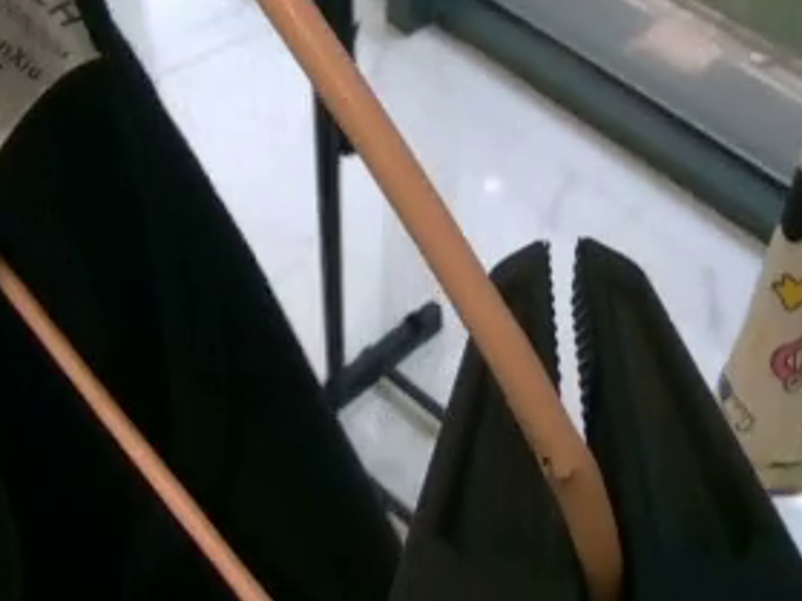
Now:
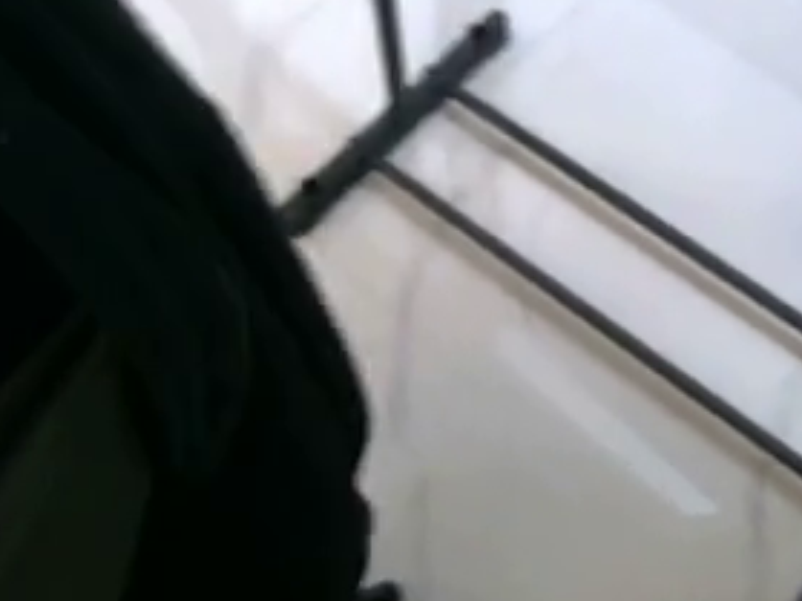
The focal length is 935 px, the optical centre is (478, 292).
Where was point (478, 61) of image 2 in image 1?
[413, 347]
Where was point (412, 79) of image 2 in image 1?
[351, 360]
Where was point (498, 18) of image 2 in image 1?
[433, 310]
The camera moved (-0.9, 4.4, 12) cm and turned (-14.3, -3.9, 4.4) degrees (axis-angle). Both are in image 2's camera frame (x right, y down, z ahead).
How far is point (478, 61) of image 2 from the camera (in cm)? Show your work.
Same point in image 1: (413, 347)
Lens distortion: small
Without the rotation = (413, 347) rotated by (14.3, 3.9, -4.4) degrees = (472, 114)
Disparity in y = 114 - 61 = 53 px
Pixels from centre = 114 - 292 = -178 px
Depth = (focal length · move down - pixels from centre · move ahead) / disparity = (935 · 4.4 - (-178) · 12) / 53 = (4114 - (-2136)) / 53 = 6250 / 53 = 117.9 cm
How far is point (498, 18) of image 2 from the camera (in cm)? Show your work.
Same point in image 1: (433, 310)
Lens distortion: small
Without the rotation = (433, 310) rotated by (14.3, 3.9, -4.4) degrees = (489, 74)
Disparity in y = 74 - 18 = 56 px
Pixels from centre = 74 - 292 = -218 px
Depth = (focal length · move down - pixels from centre · move ahead) / disparity = (935 · 4.4 - (-218) · 12) / 56 = (4114 - (-2616)) / 56 = 6730 / 56 = 120.2 cm
